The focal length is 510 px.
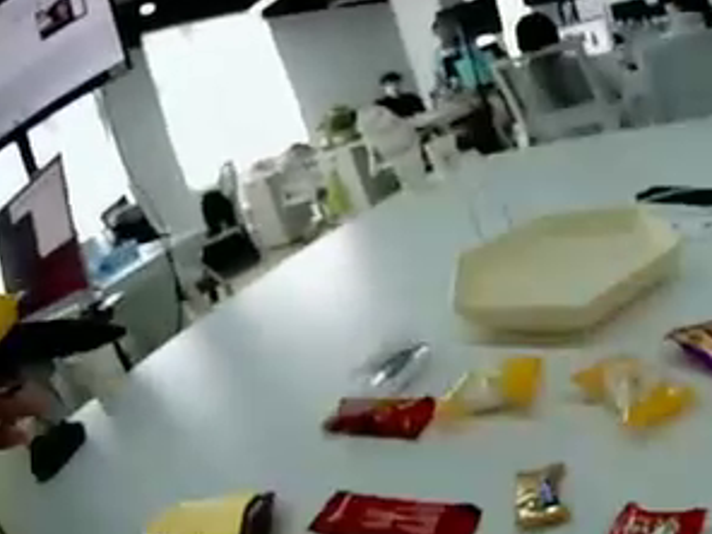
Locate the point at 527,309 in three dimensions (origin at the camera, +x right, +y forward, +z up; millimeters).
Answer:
(126, 358, -32)

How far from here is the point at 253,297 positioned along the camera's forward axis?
31.98 inches

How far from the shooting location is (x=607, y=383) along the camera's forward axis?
0.859ft

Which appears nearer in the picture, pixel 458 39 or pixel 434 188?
pixel 434 188

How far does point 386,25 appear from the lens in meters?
6.310

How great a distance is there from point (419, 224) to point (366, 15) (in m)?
6.211

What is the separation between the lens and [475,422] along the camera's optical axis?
1.024 feet

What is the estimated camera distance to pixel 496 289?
46.8 centimetres

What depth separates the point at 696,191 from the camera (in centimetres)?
45.5

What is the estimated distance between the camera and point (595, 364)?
0.925ft

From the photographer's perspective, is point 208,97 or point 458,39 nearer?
point 458,39

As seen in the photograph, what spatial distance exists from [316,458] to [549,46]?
6.543 ft

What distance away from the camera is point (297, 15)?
18.436ft

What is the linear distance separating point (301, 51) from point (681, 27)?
15.454 ft

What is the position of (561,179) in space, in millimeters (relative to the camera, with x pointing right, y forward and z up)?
(332, 774, 146)

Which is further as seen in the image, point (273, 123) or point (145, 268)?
point (273, 123)

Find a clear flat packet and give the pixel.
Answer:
[398, 364]

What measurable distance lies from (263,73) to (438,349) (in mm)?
5619
